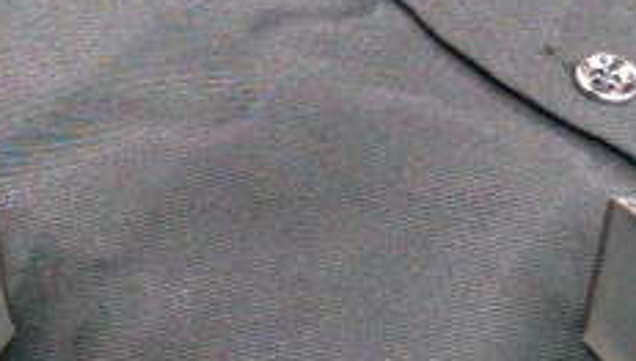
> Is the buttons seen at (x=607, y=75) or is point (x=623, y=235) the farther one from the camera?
The buttons seen at (x=607, y=75).
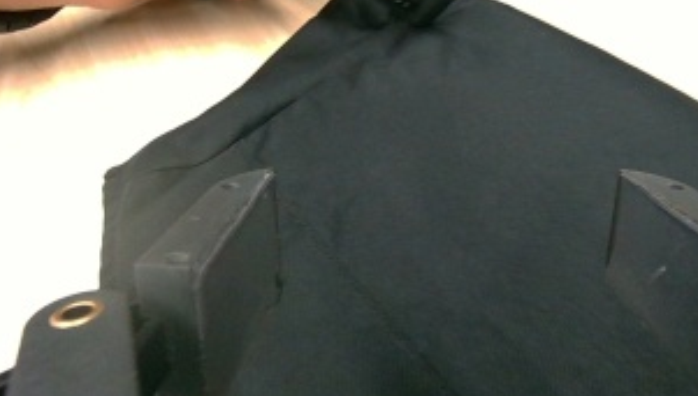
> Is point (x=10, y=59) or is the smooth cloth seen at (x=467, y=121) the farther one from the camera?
Point (x=10, y=59).
